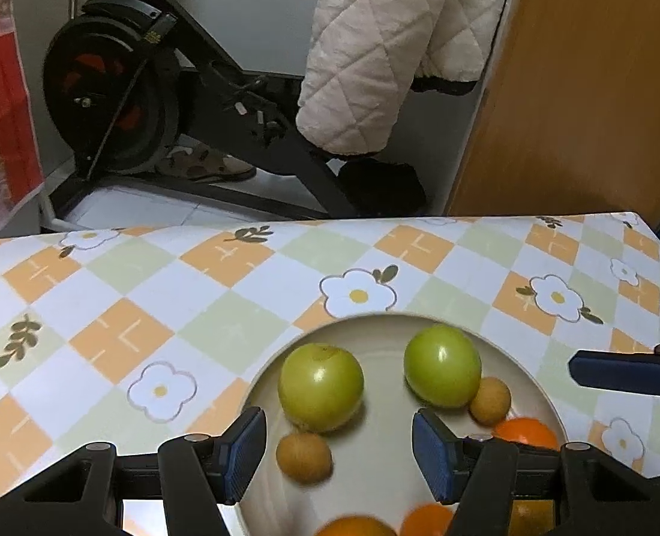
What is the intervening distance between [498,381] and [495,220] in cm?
23.5

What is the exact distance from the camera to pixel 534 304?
1.162 ft

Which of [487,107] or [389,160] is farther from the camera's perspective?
[389,160]

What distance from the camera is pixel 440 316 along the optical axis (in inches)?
13.06

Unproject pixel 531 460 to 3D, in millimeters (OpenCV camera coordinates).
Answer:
(48, 45, 92)

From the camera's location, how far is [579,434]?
265mm

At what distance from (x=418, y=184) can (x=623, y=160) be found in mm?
719

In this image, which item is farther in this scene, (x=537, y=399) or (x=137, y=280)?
(x=137, y=280)

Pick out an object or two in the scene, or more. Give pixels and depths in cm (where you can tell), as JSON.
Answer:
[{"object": "yellowish-green fruit", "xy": [321, 387], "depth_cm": 22.3}, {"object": "cream plate", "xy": [539, 385]}, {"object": "checked bench", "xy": [106, 326], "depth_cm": 28.6}]

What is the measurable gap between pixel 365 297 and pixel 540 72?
37.8 cm

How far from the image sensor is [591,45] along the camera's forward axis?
1.385 feet

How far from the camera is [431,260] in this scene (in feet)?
1.237

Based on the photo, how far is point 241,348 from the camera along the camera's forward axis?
0.945 ft

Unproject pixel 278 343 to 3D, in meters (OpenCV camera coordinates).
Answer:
(-0.035, 0.050, 0.295)

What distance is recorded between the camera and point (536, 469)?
0.296 feet

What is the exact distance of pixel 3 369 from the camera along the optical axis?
0.802 feet

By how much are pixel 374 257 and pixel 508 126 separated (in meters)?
0.309

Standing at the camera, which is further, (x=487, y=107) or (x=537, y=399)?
(x=487, y=107)
